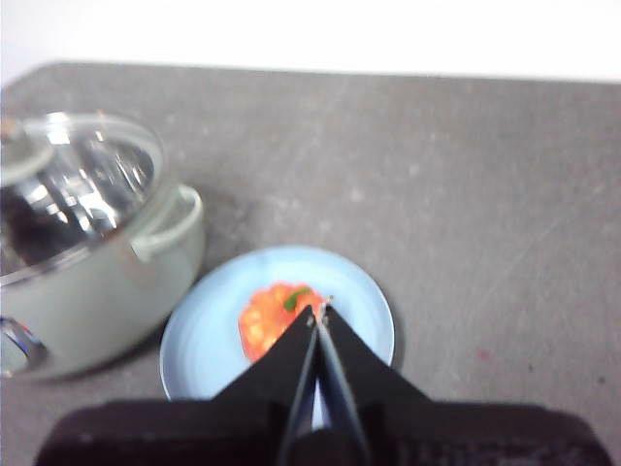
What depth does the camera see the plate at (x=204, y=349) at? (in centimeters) 39.4 centimeters
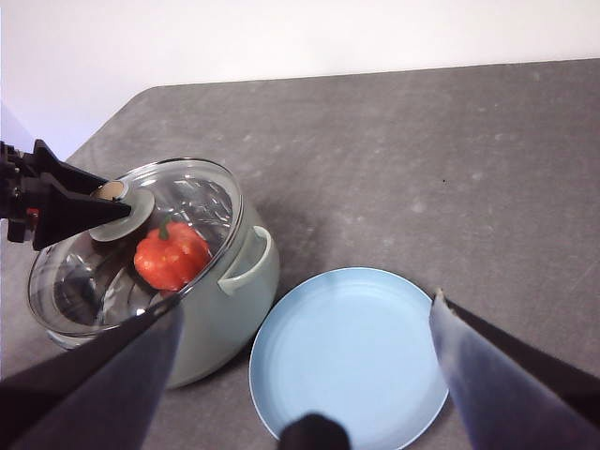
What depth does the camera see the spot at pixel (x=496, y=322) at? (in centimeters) 41.1 centimeters
